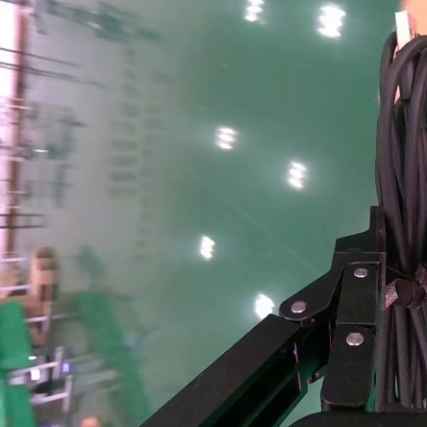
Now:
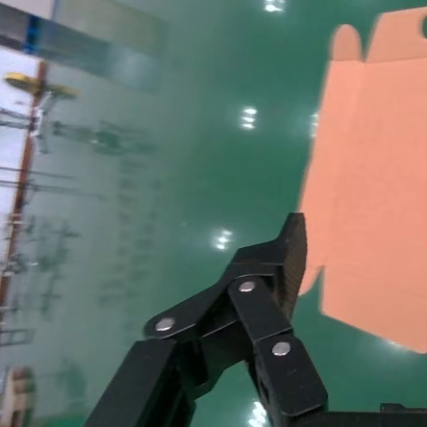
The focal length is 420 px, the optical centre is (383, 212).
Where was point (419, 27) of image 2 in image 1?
out of view
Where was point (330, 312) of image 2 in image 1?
hidden
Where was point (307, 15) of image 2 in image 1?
out of view
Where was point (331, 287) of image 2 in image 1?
hidden
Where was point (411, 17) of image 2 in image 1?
out of view
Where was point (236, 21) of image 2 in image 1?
out of view
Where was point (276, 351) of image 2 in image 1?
on the gripper
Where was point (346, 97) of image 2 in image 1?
out of view
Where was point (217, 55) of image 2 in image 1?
out of view
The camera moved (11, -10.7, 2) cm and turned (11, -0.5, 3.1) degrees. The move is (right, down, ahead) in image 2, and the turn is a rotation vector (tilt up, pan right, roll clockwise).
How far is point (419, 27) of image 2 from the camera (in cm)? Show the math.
Match in image 1: out of view, so can't triangulate
Depth by eye ≈ 43.5 cm
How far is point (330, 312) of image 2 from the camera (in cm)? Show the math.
Match in image 1: hidden, so can't triangulate
Depth by eye ≈ 47.3 cm
